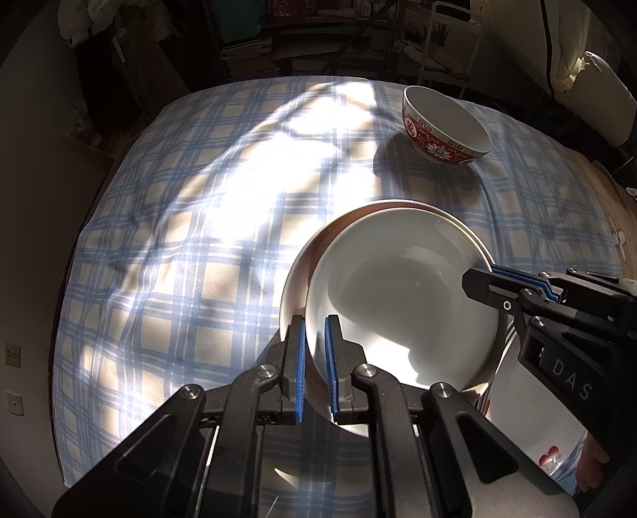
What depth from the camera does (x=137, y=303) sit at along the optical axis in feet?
0.59

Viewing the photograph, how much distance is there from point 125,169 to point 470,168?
0.48 m

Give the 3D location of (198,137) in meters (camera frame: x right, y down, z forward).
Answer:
(-0.156, -0.159, 0.267)

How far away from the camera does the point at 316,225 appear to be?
204 mm

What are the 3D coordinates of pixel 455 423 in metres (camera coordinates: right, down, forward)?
(0.039, 0.047, 0.050)

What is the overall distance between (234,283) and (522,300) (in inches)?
7.45

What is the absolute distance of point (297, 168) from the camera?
230 millimetres

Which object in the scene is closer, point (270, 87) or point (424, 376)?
point (424, 376)

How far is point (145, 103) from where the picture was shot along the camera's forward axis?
621 millimetres

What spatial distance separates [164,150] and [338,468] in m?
0.40

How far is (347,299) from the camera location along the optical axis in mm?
138

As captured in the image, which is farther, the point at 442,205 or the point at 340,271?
the point at 442,205

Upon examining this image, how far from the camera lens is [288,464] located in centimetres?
13.7

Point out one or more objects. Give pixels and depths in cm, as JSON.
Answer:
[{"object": "white bowl", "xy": [398, 302], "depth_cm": 15.0}]

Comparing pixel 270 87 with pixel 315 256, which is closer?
pixel 315 256

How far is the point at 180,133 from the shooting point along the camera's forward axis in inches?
11.08

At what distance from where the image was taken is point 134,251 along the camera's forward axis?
0.685ft

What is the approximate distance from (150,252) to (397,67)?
1006 mm
